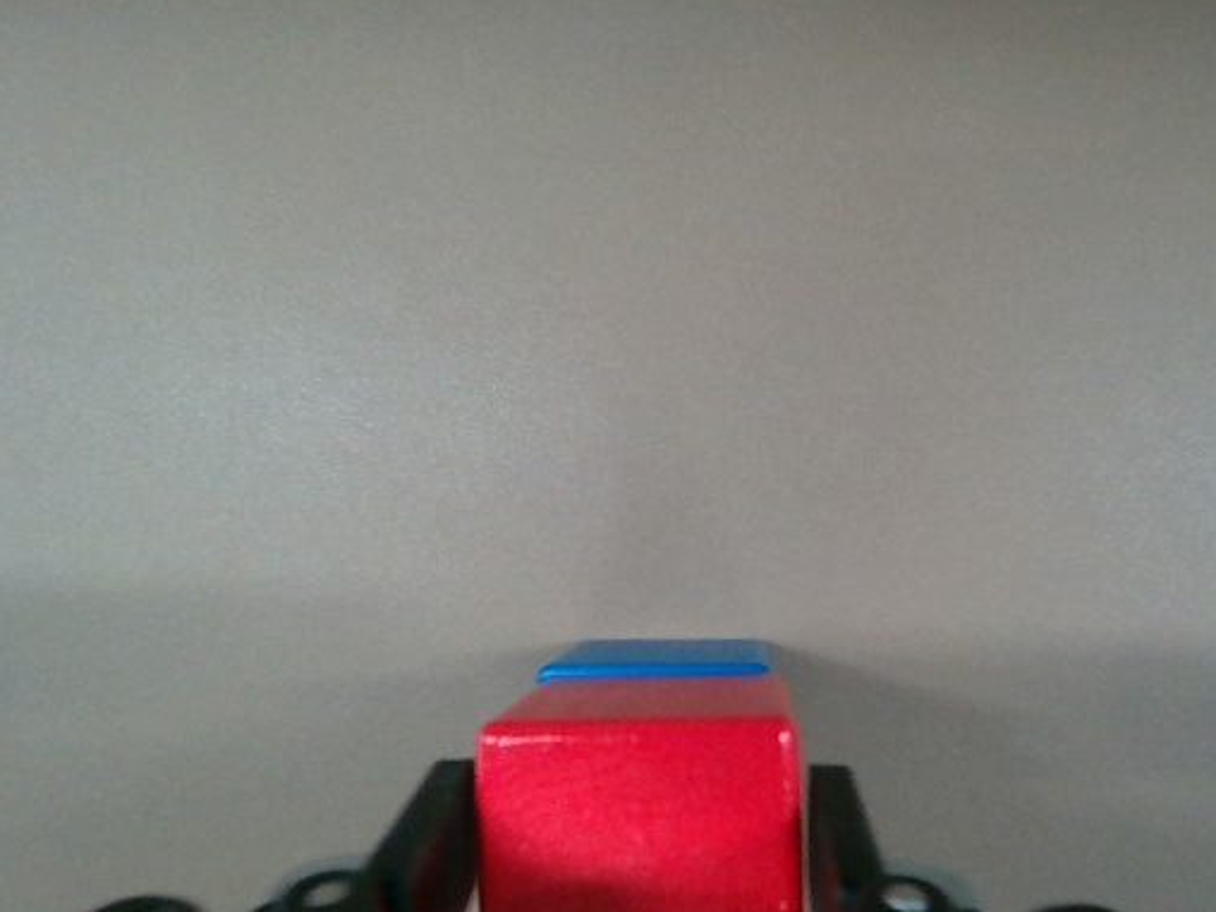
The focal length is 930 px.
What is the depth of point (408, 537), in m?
0.24
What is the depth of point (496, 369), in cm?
24.5
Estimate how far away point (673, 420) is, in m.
0.24
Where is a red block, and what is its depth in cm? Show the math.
Location: (640, 860)
Edges: (479, 862), (803, 862)
Span in pixels = 803 - 479 = 324 px
Actual span: about 4.9 cm
Distance = focal length * actual span / span in pixels = 930 * 4.9 / 324 = 14.1 cm
